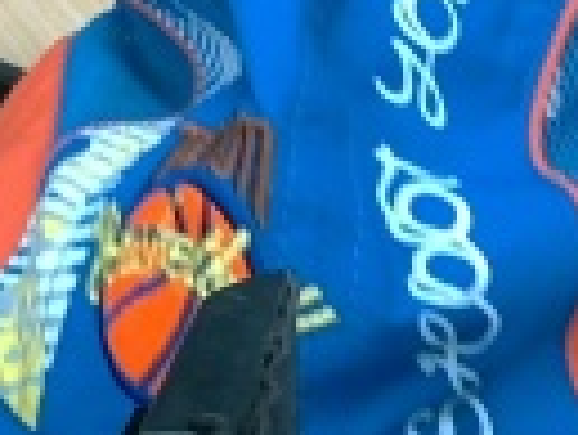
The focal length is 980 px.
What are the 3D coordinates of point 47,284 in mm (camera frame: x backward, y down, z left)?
(-164, 11, 39)

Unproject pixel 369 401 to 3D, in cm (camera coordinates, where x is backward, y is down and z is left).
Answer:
(-13.5, 2.6, -1.2)

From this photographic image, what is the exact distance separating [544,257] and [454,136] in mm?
28

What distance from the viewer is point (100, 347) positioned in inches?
5.90

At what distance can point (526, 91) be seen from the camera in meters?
0.166

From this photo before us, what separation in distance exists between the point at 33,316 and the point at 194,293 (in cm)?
4.2

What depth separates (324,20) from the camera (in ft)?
0.481

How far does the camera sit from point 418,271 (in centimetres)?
13.4

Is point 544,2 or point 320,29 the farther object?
point 544,2

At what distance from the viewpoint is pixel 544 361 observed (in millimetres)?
145

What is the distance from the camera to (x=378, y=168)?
0.146 m

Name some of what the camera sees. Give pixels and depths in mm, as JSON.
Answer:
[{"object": "cap", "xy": [423, 87], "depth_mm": 157}]

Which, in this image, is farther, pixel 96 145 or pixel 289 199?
pixel 96 145

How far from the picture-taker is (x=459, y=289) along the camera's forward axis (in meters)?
0.133

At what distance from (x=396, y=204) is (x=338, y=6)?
0.033 m

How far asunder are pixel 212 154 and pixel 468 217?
37 mm

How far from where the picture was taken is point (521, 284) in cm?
13.6

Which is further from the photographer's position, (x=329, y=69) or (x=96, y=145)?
(x=96, y=145)
